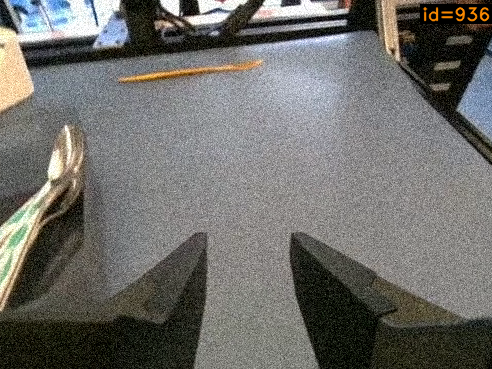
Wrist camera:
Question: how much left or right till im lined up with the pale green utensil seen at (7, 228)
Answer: For the pale green utensil seen at (7, 228): 17.0 centimetres left.

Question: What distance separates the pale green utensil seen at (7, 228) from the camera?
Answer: It's roughly 25.0 centimetres from the lens.

